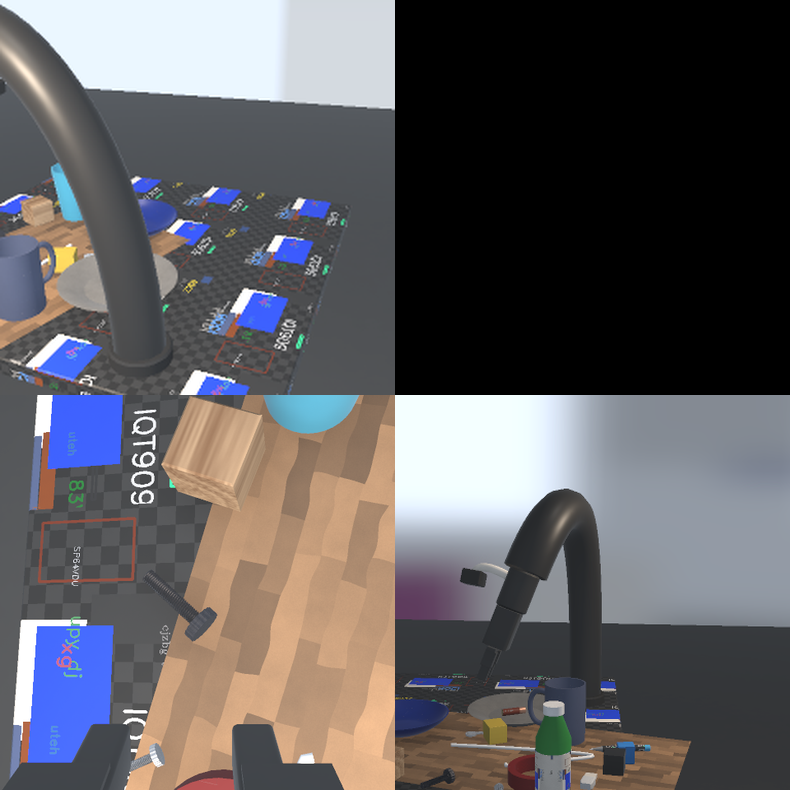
1. Find the depth of the block at x=215, y=452. Use inches.
Around 11.1 inches
2. In this picture, how far from the camera is the bolt at x=181, y=605 in inches?
Around 12.0 inches
3. Where along the depth axis is pixel x=303, y=570, counting from the camera in inches?
Around 12.1 inches
4. Is pixel x=250, y=613 nearer to the point the photo was taken from than pixel x=7, y=629? Reply YES or NO.
YES
5. Report the depth value at pixel x=250, y=614. Use inches.
Around 12.2 inches
6. How much extra distance from the camera does pixel x=12, y=564 have compared with pixel x=354, y=462 in inches?
Around 29.3 inches
7. What depth would a depth sensor at the camera report for pixel x=386, y=415 in inches?
Around 12.4 inches
